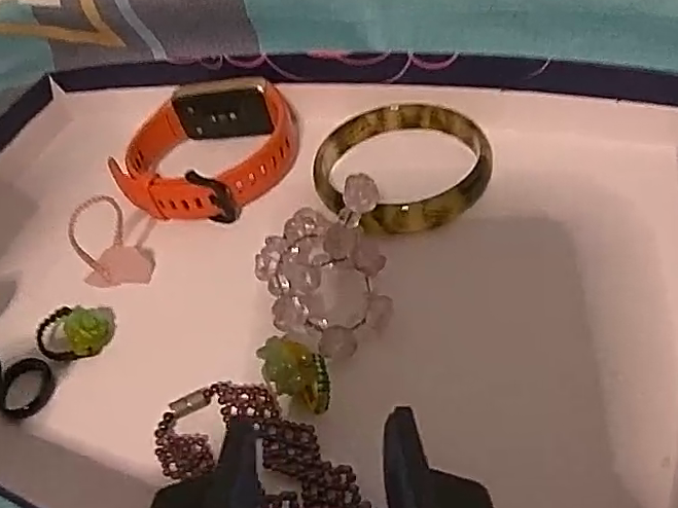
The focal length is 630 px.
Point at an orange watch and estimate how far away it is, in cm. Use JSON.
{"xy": [240, 107], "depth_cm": 24.2}
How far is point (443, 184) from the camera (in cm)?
20.9
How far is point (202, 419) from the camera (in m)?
0.168
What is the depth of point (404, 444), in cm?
10.6
